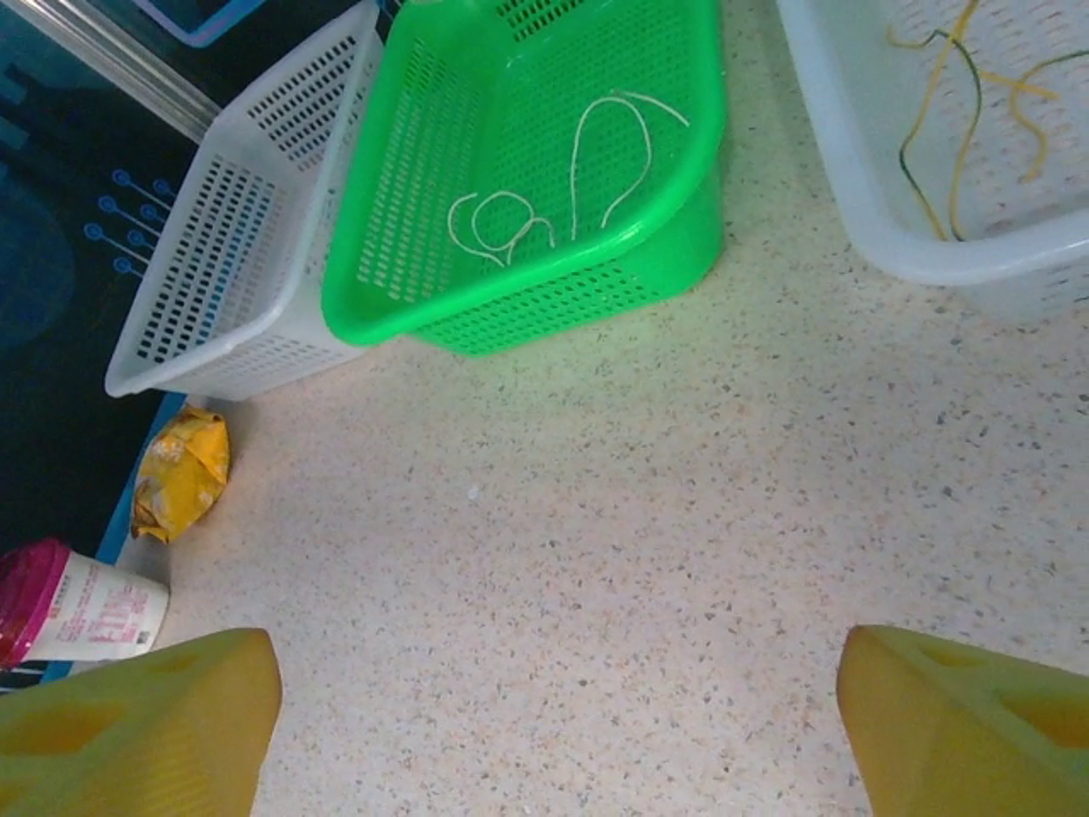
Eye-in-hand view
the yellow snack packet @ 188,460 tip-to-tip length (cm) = 11
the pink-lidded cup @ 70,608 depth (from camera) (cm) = 49
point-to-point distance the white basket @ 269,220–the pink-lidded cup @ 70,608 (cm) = 42
